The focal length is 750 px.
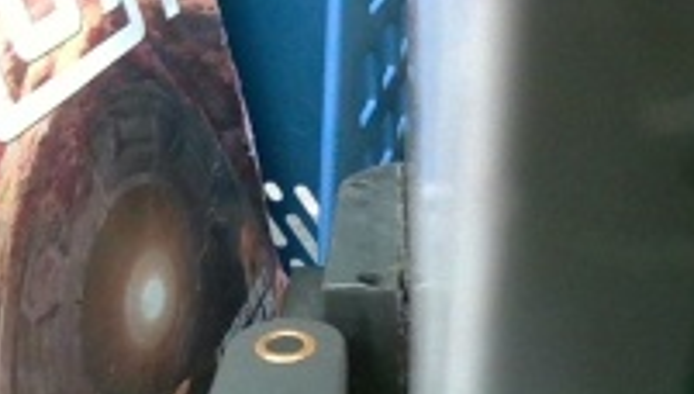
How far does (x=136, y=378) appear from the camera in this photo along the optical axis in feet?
0.538

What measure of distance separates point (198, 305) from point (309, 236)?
3.17 inches

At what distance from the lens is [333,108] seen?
0.355 ft

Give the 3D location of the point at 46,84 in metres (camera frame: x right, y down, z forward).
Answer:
(-0.052, -0.020, 0.135)

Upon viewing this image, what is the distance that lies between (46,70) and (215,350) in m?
0.091

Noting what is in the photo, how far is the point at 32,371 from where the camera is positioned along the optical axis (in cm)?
13.3

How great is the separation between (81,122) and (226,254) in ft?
0.225

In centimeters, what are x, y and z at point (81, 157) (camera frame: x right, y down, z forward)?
(-4.9, -0.7, 14.3)

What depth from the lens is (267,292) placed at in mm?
231

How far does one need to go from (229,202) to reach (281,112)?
0.042 meters

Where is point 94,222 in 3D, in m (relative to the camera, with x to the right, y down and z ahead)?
(-0.048, 0.005, 0.148)

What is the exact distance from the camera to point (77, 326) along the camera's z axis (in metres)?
0.144

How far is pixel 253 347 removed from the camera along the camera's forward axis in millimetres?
81

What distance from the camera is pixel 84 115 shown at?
0.473 ft

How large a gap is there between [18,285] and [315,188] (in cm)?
13.3

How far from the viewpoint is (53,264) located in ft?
0.448

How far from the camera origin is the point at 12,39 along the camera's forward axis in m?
0.126
